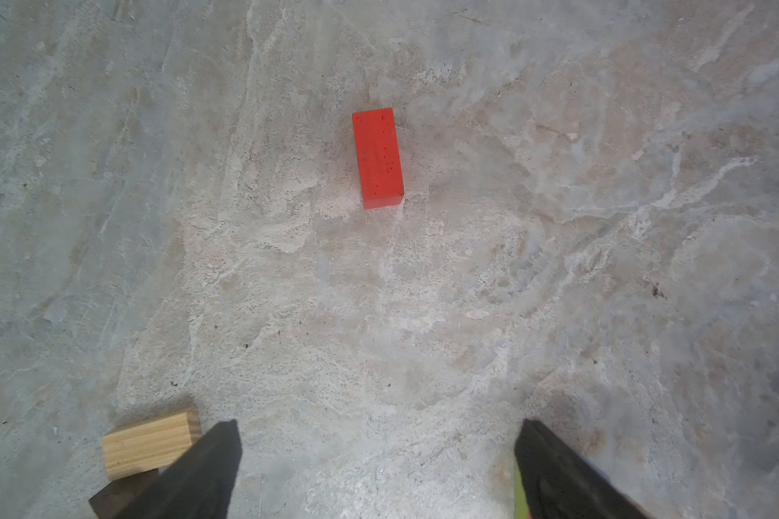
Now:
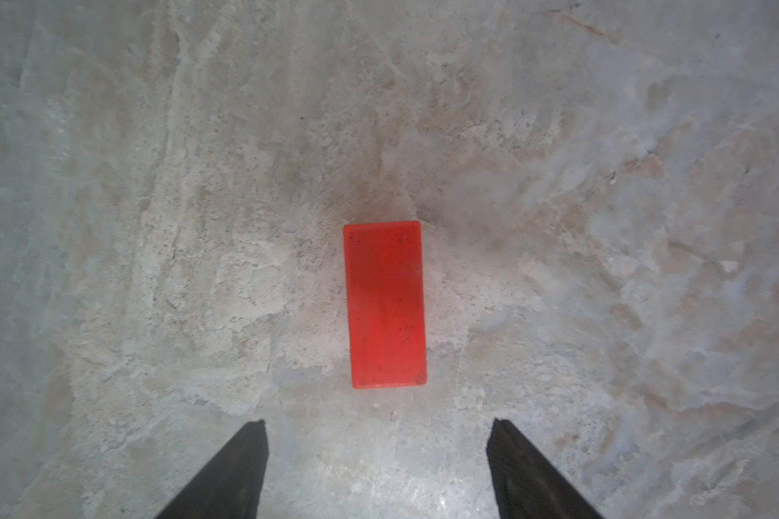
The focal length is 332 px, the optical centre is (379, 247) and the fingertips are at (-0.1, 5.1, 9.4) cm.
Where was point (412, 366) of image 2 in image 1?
[396, 184]
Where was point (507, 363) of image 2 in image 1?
[454, 204]
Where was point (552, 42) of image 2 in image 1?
[455, 28]
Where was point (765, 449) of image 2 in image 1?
[617, 242]
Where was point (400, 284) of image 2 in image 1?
[384, 139]
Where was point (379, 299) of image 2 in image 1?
[373, 150]
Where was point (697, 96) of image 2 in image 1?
[536, 49]
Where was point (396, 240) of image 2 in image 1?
[380, 118]
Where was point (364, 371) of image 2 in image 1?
[368, 189]
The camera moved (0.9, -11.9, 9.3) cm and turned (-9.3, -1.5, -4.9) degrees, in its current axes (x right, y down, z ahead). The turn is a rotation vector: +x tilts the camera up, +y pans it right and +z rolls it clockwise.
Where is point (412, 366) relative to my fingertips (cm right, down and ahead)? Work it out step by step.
Match in image 1: (396, 184)
Lens distortion: small
Without the rotation = (396, 184) rotated by (9.3, 1.5, 4.9) degrees = (414, 128)
Shift in y = 128 − 366 = -238 px
Pixels from centre = 128 − 247 = -119 px
Depth = (focal length × move down − pixels from centre × move ahead) / shift = (332 × (-11.9) − (-119) × 9.3) / (-238) = (-3950.8 − (-1106.7)) / (-238) = -2844.1 / (-238) = 11.9 cm
Right of the camera ≈ 1.2 cm
Down from the camera ≈ 4.0 cm
Offset = (right, down, depth) − fingertips = (1.2, 4.0, 11.9) − (-0.1, 5.1, 9.4) = (1.3, -1.1, 2.5) cm
Between the fingers? no
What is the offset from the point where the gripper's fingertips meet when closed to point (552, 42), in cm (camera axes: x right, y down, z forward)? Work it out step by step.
Match in image 1: (455, 28)
Lens distortion: small, but non-square pixels can throw off triangulation
Estimated depth ≈ 14.6 cm
Right of the camera ≈ 7.6 cm
Down from the camera ≈ -8.4 cm
Offset = (right, down, depth) − fingertips = (7.6, -8.4, 14.6) − (-0.1, 5.1, 9.4) = (7.7, -13.5, 5.2) cm
Between the fingers? no
